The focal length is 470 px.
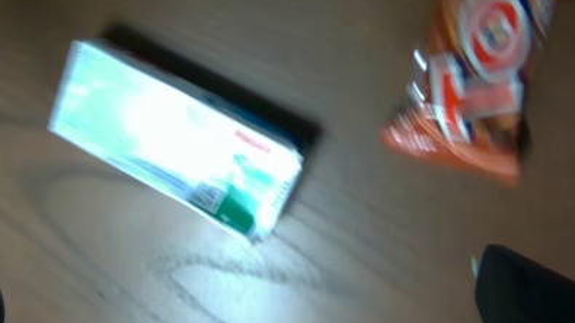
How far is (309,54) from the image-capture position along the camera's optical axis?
218 millimetres

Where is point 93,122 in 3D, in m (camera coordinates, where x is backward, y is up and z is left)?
(-0.231, 0.020, 0.099)

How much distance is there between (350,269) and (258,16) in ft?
0.428

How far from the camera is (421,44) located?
207mm

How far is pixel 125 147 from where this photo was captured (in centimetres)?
23.1

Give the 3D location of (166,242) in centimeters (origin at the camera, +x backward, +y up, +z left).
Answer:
(-26.1, -4.5, 6.8)

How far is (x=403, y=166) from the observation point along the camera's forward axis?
0.222m

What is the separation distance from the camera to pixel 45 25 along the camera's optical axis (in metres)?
0.245

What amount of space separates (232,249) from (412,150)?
0.348ft

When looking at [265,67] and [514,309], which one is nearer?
[514,309]

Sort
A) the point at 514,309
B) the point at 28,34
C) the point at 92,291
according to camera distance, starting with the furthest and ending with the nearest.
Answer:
the point at 92,291 > the point at 28,34 > the point at 514,309

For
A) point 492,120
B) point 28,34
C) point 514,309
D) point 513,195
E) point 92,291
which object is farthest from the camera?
point 92,291

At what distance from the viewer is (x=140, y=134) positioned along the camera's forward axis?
8.95 inches

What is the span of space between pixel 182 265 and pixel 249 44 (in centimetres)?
12.7

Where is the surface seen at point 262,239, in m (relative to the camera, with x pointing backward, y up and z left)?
(-0.247, -0.040, 0.014)

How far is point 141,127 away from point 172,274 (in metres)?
0.090

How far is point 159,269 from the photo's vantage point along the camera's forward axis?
0.876 feet

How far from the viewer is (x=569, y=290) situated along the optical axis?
75 millimetres

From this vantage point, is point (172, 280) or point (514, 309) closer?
point (514, 309)

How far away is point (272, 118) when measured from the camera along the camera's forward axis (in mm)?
230

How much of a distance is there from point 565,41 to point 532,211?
7.1cm

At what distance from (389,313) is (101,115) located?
173 millimetres

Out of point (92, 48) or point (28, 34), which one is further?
point (28, 34)
